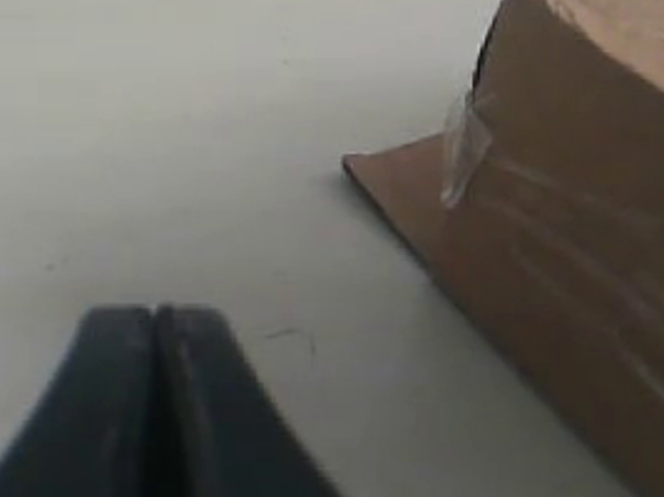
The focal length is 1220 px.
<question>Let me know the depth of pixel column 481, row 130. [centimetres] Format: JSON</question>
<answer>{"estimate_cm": 34.8}</answer>
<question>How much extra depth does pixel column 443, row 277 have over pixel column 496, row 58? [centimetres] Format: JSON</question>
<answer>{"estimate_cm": 5.5}</answer>
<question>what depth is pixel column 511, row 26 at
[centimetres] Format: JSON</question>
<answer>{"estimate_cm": 32.6}</answer>
